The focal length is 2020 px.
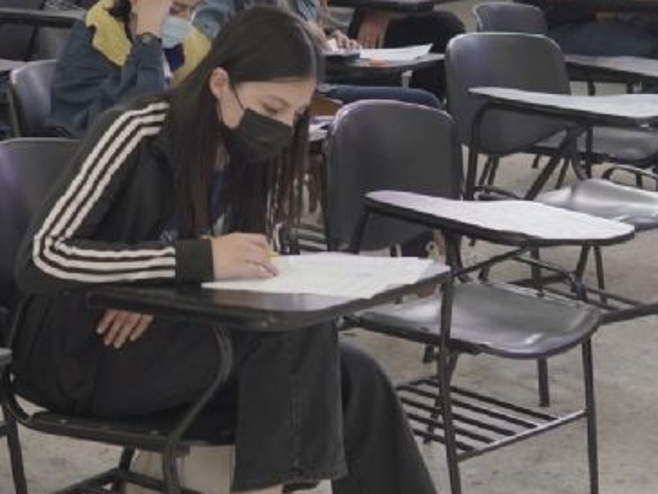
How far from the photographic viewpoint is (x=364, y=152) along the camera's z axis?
4.05 meters

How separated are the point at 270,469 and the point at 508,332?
92 centimetres

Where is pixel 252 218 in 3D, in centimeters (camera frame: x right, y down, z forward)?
(-13, -5, 332)

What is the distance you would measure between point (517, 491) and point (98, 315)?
1323mm

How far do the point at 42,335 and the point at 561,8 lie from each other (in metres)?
3.94

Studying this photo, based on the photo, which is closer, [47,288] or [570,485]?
[47,288]

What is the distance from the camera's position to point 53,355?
3131 millimetres

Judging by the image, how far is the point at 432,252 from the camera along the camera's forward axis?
512cm

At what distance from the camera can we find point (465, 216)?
368cm

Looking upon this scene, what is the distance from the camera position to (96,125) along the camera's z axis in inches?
124

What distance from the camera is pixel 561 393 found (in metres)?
4.85

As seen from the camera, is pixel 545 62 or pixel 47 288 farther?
pixel 545 62

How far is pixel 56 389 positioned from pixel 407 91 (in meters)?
2.57

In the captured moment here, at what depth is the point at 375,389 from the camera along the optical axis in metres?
3.23

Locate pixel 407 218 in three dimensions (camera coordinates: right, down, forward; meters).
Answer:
(0.14, -0.05, 3.65)

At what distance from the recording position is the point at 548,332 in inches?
152

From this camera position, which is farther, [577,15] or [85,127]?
[577,15]

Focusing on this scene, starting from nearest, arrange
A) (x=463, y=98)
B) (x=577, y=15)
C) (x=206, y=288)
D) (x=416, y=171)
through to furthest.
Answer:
1. (x=206, y=288)
2. (x=416, y=171)
3. (x=463, y=98)
4. (x=577, y=15)

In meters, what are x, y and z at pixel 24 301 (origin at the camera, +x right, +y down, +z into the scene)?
(-0.48, 0.09, 3.14)

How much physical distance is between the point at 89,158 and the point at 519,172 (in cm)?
433

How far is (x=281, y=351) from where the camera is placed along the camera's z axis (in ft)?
9.96

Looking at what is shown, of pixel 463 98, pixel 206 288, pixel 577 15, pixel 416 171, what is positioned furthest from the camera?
pixel 577 15

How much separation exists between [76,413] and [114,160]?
0.40 m
